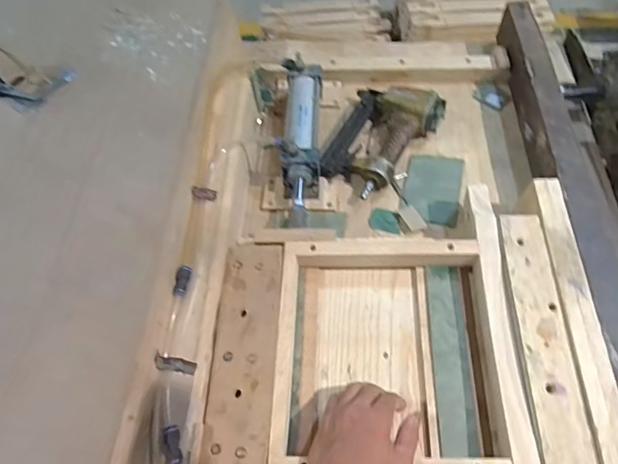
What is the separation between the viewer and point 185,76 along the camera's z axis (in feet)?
2.131

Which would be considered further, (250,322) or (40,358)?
(250,322)

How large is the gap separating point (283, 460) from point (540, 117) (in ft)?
2.088

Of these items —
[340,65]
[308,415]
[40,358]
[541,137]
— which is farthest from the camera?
[340,65]

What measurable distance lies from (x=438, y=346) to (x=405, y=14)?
4.651 feet

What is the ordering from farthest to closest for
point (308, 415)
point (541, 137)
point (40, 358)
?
point (541, 137) → point (308, 415) → point (40, 358)

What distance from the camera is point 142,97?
0.638 meters

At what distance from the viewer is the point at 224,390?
52.6 centimetres

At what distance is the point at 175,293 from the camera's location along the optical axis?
56.0cm

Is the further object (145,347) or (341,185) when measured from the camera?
(341,185)

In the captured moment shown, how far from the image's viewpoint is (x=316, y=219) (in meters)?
0.699

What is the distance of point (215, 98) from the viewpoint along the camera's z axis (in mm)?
703

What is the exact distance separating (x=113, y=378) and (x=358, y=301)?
1.070 ft

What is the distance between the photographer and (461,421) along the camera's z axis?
52.5 centimetres

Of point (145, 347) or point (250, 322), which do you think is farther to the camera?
point (250, 322)

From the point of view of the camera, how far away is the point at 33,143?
0.599m

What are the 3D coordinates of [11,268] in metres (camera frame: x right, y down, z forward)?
(-0.340, 0.042, 0.507)

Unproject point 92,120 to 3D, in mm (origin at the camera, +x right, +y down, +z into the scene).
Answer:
(-306, -157, 621)

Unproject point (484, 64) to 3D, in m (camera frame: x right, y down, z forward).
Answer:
(0.337, -0.320, 0.807)

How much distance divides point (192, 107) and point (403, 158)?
1.186ft

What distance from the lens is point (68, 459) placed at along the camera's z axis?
1.437 ft

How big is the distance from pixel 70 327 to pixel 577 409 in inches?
22.79

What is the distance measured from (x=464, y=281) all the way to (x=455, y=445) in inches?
8.75
